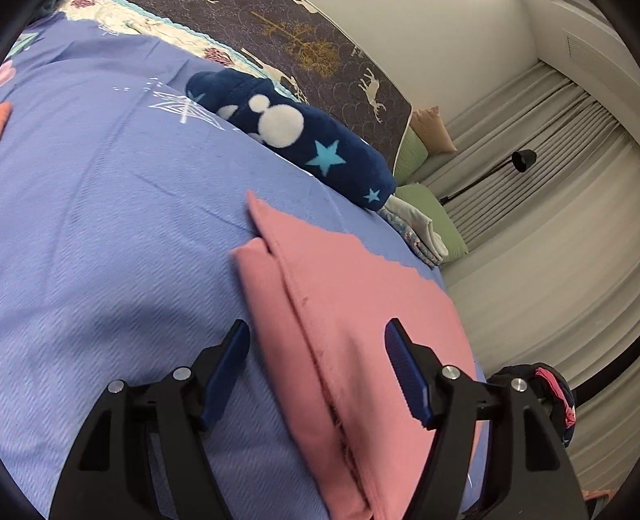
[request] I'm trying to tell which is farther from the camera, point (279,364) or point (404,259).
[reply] Point (404,259).
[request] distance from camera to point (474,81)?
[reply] 118.6 cm.
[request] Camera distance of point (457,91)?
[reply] 125.9 cm.
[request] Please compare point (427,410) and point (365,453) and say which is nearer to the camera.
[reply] Point (427,410).
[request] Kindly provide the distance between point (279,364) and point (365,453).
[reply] 6.5 cm.
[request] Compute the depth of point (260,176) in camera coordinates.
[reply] 21.0 cm.
